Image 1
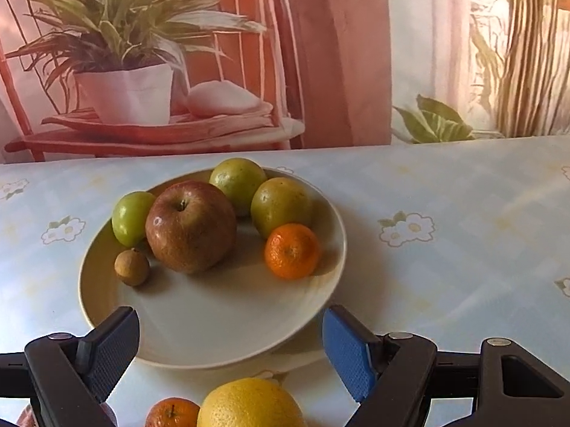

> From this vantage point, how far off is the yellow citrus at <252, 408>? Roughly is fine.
Around 196 millimeters
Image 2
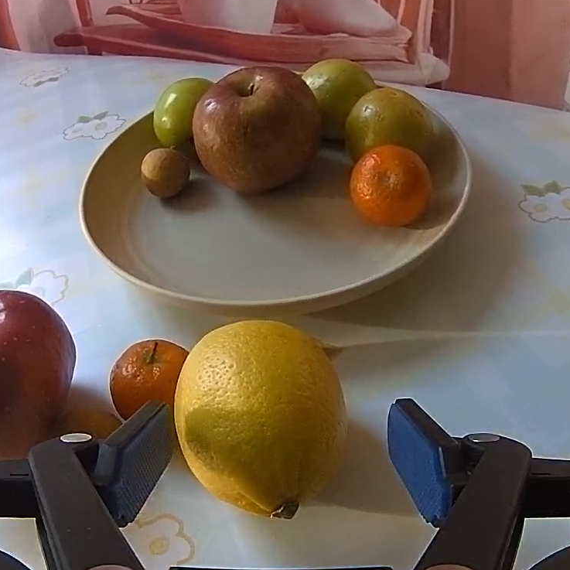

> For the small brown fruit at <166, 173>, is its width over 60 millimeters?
No
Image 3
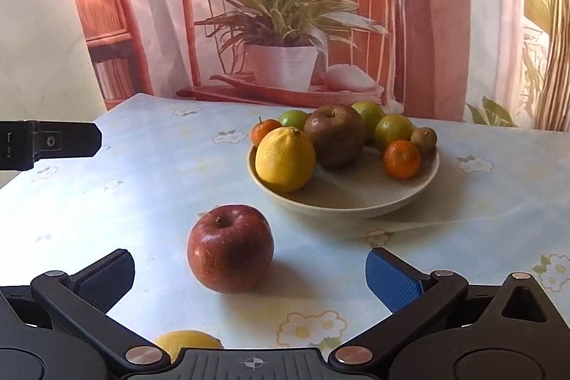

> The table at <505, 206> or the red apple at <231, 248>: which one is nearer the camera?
The red apple
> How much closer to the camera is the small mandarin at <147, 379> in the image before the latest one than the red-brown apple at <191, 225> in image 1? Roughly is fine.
98 millimeters
